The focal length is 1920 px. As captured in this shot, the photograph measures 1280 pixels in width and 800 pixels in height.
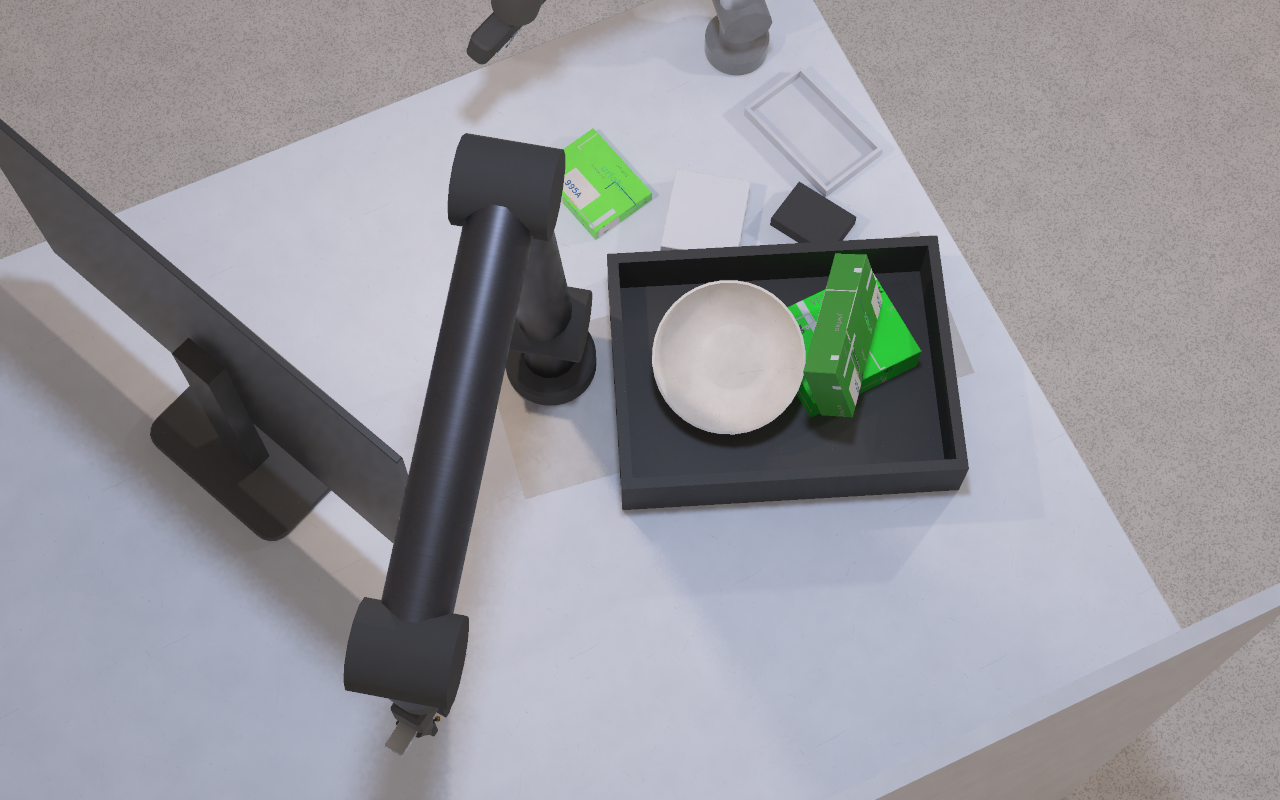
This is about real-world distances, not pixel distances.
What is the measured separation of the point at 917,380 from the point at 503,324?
77.2 centimetres

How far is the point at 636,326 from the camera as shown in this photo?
2358mm

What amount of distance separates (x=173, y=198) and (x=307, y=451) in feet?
1.70

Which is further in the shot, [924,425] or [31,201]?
[924,425]

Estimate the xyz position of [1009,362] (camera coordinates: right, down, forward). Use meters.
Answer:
(0.450, -0.046, 2.345)

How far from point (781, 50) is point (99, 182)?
1.41 meters

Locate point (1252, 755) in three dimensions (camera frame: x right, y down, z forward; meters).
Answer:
(0.951, 0.552, 2.989)

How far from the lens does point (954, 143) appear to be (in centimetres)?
338.6

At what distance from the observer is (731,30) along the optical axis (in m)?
2.39

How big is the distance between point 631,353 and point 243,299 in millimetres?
484

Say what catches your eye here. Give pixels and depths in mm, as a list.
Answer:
- box (705, 211): 2384 mm
- bowl (728, 357): 2306 mm

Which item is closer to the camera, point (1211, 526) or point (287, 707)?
point (287, 707)

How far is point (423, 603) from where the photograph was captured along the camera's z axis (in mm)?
1661

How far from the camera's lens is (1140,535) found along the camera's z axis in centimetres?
312.1

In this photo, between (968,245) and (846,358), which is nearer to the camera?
(846,358)

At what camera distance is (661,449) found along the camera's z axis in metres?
2.30

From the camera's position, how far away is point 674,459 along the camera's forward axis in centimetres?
229.4

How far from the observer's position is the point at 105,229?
6.287ft
